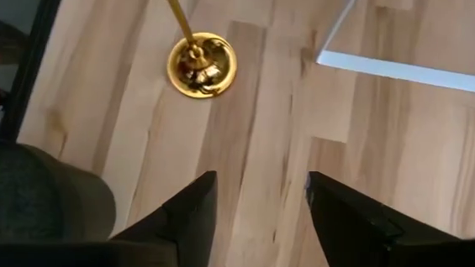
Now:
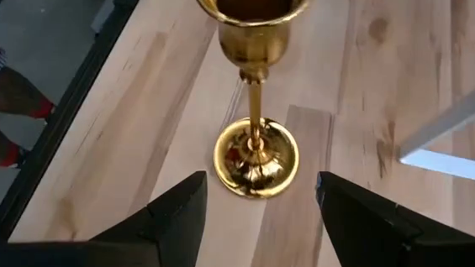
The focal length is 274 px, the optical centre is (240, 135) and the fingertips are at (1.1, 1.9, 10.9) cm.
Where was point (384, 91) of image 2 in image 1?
[310, 5]
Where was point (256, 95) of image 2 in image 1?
[176, 7]
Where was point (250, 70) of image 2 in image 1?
out of view
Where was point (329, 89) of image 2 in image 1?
[264, 5]
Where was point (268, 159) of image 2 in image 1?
[209, 63]
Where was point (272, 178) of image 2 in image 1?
[213, 77]
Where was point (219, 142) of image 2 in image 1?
[170, 57]
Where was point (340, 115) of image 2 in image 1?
[272, 27]
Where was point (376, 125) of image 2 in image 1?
[301, 34]
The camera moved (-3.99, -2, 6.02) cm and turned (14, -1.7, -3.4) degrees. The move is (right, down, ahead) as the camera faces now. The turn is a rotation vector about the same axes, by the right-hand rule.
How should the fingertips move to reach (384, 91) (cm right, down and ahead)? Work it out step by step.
Same point in image 1: (310, 5)
Lens distortion: small
Without the rotation = (310, 5) rotated by (-14, 1.7, 3.4) degrees = (318, 83)
Disparity in x = 318 − 384 = -66 px
Pixels from centre = 318 − 240 = 78 px
Depth = (focal length × move right − pixels from centre × move ahead) ÷ disparity = (274 × (-3.99) − 78 × 6.02) ÷ (-66) = (-1093.26 − 469.56) ÷ (-66) = -1562.82 ÷ (-66) = 23.7 cm
Right of the camera ≈ 12.7 cm
Down from the camera ≈ -3.8 cm
Offset = (right, down, depth) − fingertips = (12.7, -3.8, 23.7) − (1.1, 1.9, 10.9) = (11.6, -5.7, 12.8) cm
Is that point where the fingertips would close? no
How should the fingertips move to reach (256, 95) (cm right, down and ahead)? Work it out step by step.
Same point in image 1: (176, 7)
Lens distortion: small
Without the rotation = (176, 7) rotated by (-14, 1.7, 3.4) degrees = (194, 79)
Disparity in x = 194 − 256 = -62 px
Pixels from centre = 194 − 240 = -46 px
Depth = (focal length × move right − pixels from centre × move ahead) ÷ disparity = (274 × (-3.99) − (-46) × 6.02) ÷ (-62) = (-1093.26 − (-276.92)) ÷ (-62) = -816.34 ÷ (-62) = 13.2 cm
Right of the camera = (x − centre x) × depth ÷ focal length = (256 − 240) × 13.2 ÷ 274 = 0.8 cm
Down from the camera = (y − centre y) × depth ÷ focal length = (95 − 135) × 13.2 ÷ 274 = -1.9 cm
Offset = (right, down, depth) − fingertips = (0.8, -1.9, 13.2) − (1.1, 1.9, 10.9) = (-0.3, -3.8, 2.3) cm
Is that point where the fingertips would close? no
